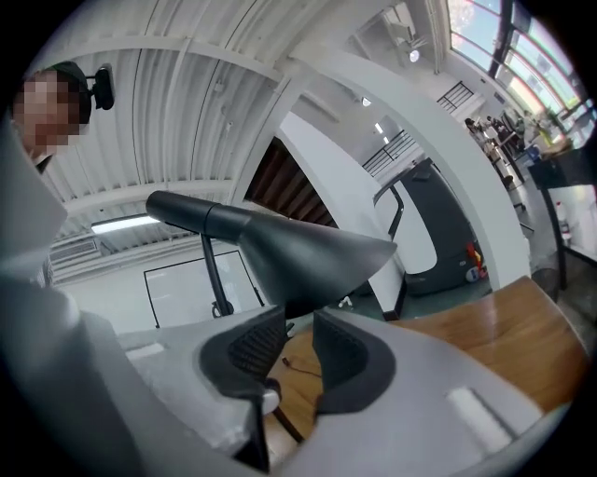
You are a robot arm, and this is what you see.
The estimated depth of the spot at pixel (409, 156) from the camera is 4.2 m.
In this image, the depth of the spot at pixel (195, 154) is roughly 1.4 m.
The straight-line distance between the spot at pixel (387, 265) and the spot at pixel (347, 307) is 0.8 m.
